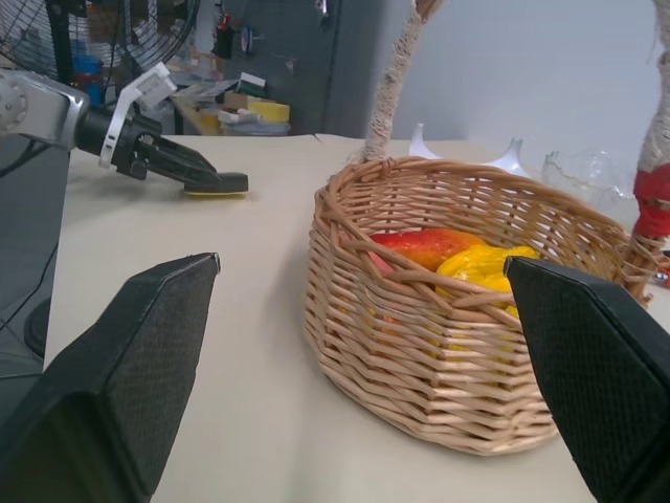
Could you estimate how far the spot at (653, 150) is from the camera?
Somewhere near 17.2 cm.
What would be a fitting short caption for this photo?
Robot workspace with a wicker basket
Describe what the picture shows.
A woven basket holding red and yellow items sits on a pale table between two dark gripper fingers, with another robot arm resting near the far left edge.
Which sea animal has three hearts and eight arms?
The octopus has three hearts and eight arms.
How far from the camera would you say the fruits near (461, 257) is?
29.1 cm or so.
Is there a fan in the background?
Yes, at the top left
